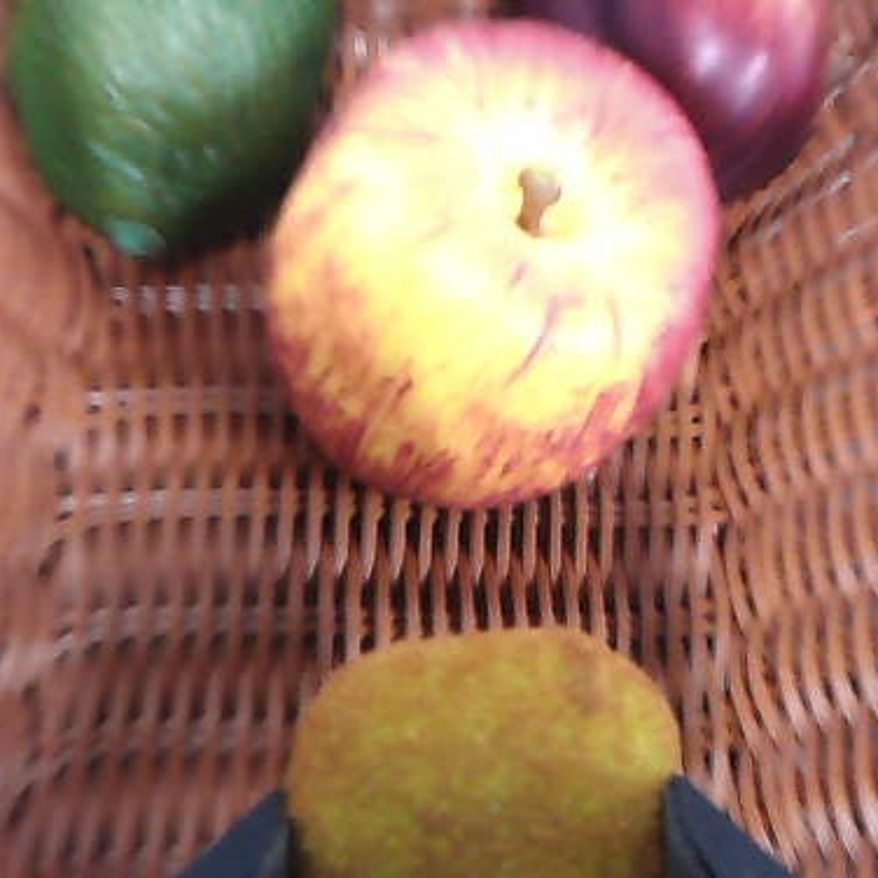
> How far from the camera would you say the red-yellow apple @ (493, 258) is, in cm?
Approx. 15.1 centimeters.
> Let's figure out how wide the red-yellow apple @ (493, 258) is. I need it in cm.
Approx. 6.4 centimeters.
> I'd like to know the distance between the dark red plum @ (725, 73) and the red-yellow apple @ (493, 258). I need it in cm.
Approx. 6.7 centimeters.
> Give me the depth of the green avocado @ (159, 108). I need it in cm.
Approx. 17.5 centimeters.
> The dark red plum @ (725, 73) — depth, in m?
Approx. 0.185 meters.
